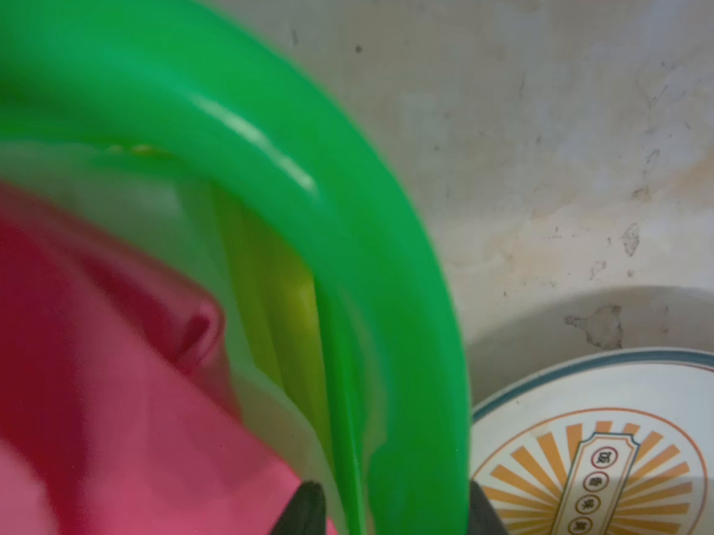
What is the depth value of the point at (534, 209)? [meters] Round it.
0.14

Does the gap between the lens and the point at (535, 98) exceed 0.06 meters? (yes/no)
Yes.

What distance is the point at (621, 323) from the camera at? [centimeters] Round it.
16

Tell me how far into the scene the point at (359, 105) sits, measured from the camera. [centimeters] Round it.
13

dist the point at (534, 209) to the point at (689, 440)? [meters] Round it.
0.12

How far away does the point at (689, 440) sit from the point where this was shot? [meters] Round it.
0.17

